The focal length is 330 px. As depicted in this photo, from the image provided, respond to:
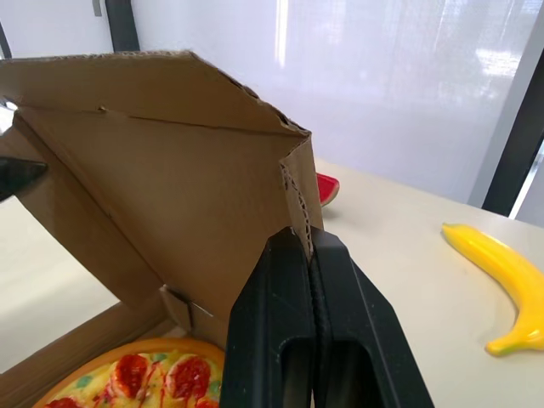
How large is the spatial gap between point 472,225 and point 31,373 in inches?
20.62

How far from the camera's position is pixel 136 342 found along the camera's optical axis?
0.252 metres

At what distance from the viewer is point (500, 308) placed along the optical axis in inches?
13.23

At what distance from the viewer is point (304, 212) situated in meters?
0.081

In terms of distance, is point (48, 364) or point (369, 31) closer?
point (48, 364)

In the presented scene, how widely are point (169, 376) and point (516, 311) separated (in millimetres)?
334

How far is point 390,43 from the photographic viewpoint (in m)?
0.646

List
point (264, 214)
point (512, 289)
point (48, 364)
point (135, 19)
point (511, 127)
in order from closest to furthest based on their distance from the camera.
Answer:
point (264, 214) → point (48, 364) → point (512, 289) → point (511, 127) → point (135, 19)

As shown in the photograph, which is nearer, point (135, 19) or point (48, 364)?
point (48, 364)

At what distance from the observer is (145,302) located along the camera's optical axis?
27.7cm

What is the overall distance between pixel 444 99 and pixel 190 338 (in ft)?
2.020

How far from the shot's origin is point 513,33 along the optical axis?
0.535m

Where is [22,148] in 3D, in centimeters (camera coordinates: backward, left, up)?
(-19.3, 14.8, 3.5)

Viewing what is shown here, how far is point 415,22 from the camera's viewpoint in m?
0.609

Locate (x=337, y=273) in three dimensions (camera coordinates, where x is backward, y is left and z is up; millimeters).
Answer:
(-70, -13, -14)

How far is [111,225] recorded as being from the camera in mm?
240

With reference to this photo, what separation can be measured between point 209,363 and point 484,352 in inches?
9.32

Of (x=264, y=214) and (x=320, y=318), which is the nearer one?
(x=320, y=318)

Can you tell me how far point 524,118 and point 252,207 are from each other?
0.644 meters

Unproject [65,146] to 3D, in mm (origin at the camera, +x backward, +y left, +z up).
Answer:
(-193, 123, 36)

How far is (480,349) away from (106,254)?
323 mm

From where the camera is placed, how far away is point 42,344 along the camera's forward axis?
287 millimetres

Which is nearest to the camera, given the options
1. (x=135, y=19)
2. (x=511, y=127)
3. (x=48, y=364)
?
(x=48, y=364)
